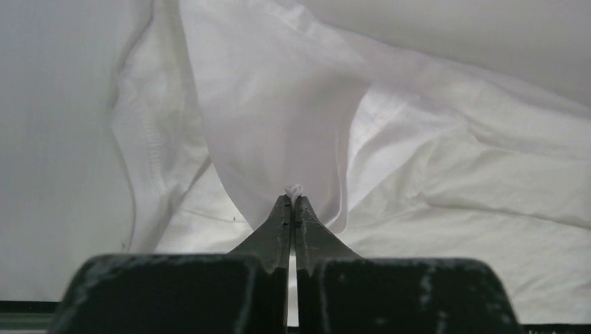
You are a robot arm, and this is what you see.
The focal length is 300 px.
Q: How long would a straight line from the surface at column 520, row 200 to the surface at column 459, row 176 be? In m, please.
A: 0.078
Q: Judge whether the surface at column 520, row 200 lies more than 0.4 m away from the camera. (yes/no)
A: no
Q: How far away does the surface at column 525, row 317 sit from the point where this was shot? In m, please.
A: 0.324
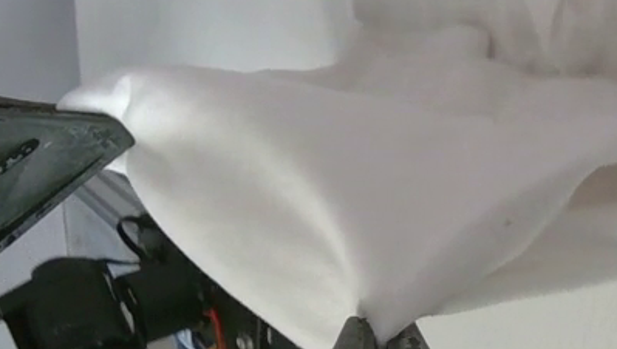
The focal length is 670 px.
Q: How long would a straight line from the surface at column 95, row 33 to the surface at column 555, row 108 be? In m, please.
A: 0.507
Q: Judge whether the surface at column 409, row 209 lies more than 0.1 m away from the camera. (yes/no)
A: yes
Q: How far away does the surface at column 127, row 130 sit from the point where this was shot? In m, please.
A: 0.282
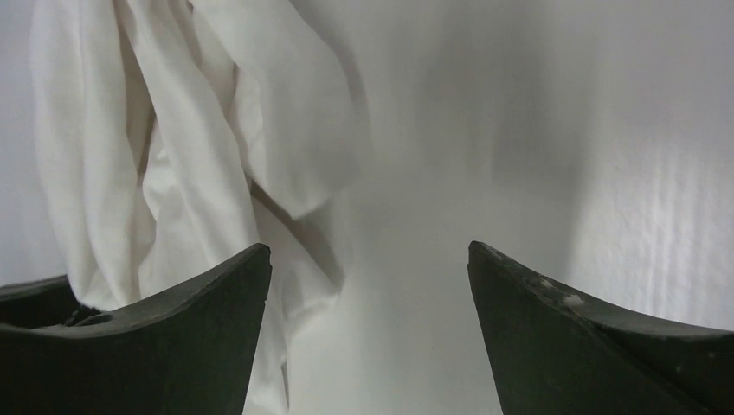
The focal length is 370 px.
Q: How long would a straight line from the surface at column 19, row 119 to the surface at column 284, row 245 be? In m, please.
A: 0.344
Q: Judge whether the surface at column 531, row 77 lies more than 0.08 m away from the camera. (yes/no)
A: yes
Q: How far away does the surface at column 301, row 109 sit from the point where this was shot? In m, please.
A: 0.155
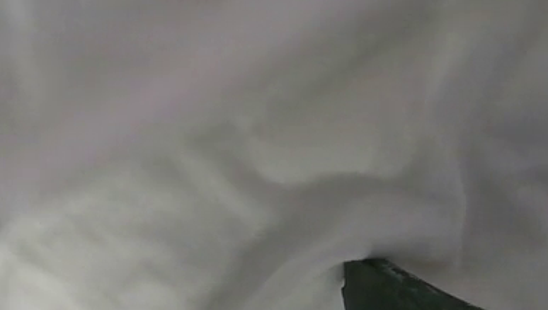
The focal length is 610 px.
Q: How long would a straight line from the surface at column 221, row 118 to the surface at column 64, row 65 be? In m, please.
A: 0.044
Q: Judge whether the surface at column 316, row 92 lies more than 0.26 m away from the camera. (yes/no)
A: no
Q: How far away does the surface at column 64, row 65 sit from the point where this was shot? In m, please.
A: 0.152
